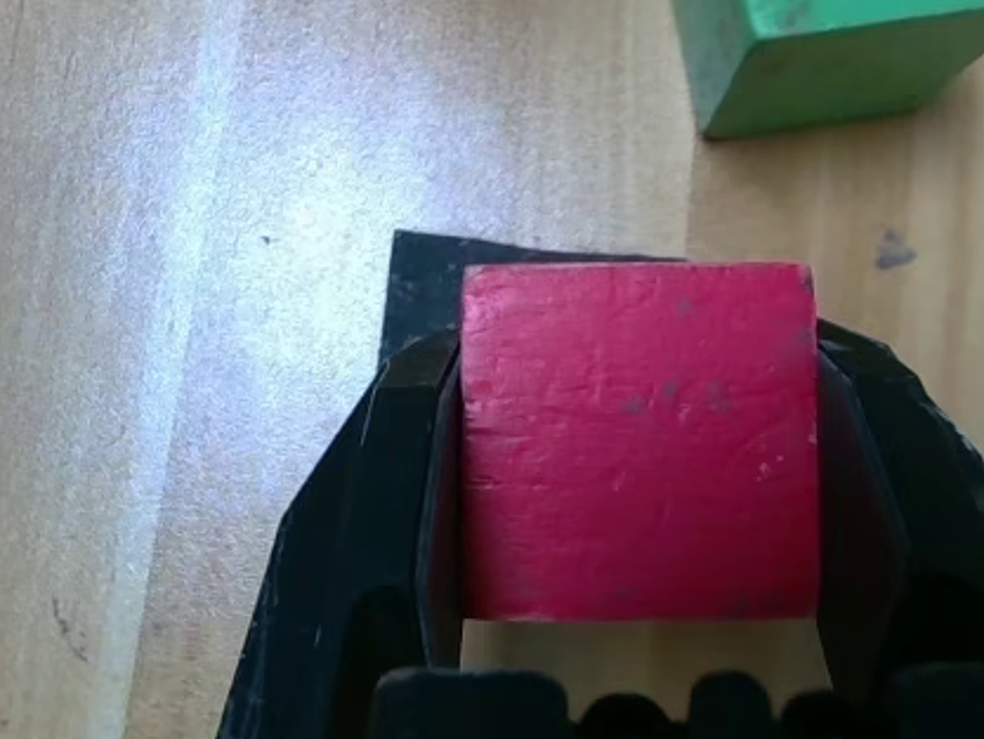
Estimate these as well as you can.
The true width of the red block at (x=638, y=393) is 0.04 meters.
The distance from the camera to the red block at (x=638, y=393) is 0.11 meters.
